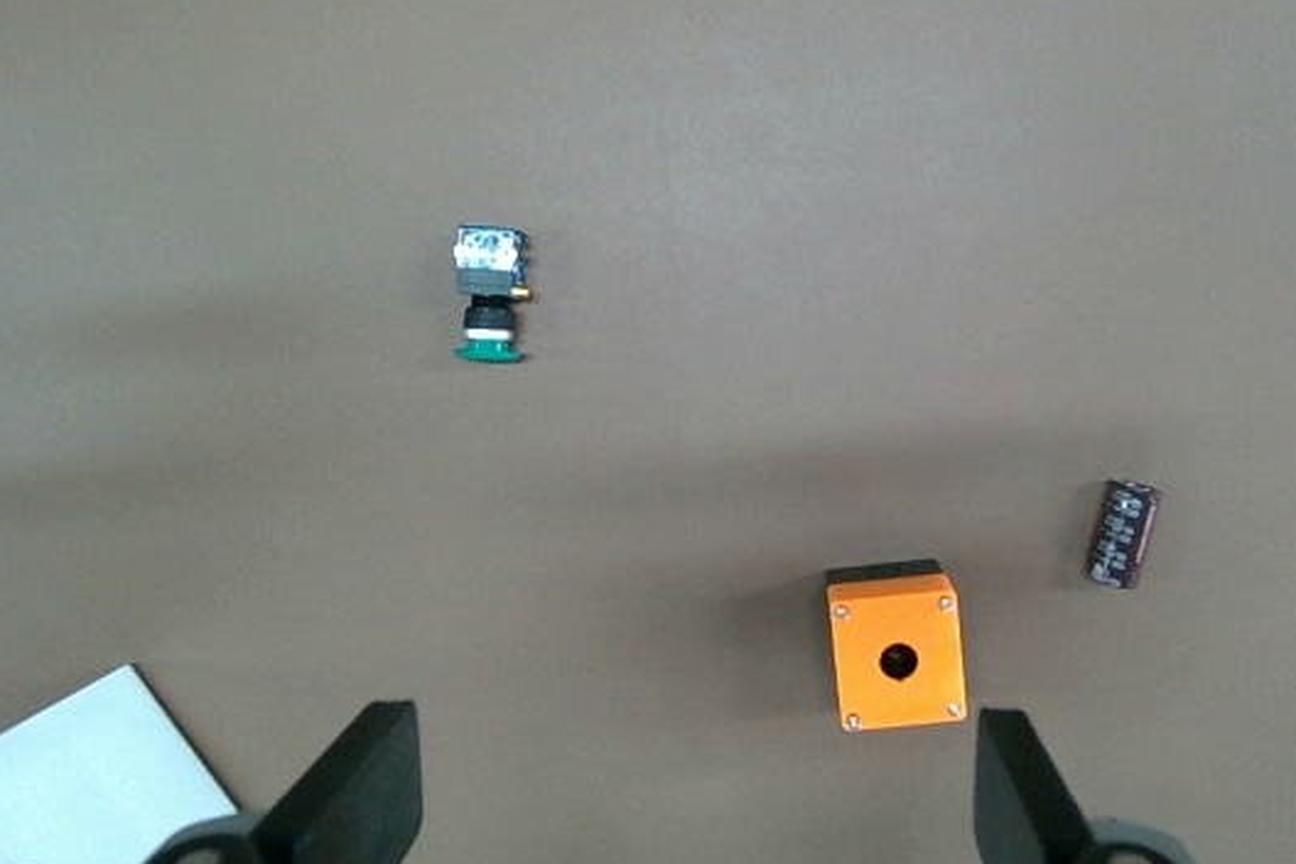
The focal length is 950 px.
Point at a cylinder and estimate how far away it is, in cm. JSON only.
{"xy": [1122, 531], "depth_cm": 57.3}
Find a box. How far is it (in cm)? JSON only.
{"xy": [894, 649], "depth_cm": 55.2}
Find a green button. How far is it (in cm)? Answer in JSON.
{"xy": [492, 300], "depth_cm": 56.2}
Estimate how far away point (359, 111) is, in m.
0.57
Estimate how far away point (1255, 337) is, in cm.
57.9
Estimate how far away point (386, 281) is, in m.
0.58
